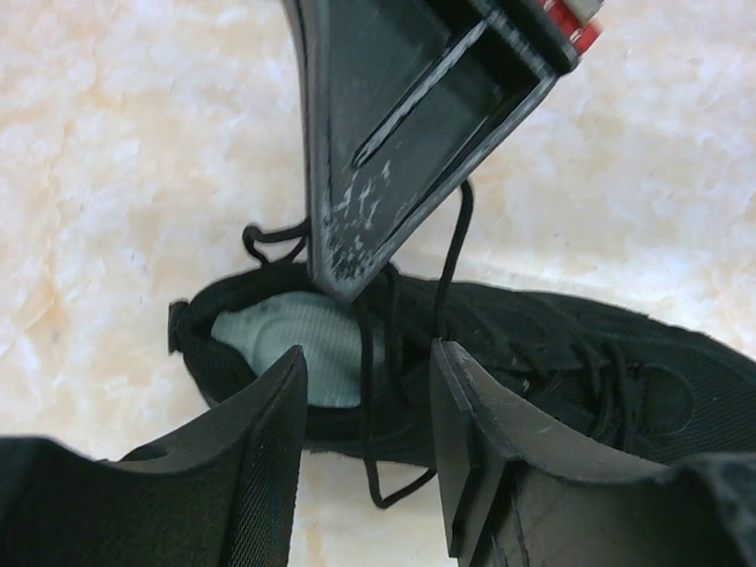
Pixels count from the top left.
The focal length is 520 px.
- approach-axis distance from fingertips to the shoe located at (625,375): 0.03 m
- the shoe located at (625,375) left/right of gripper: right
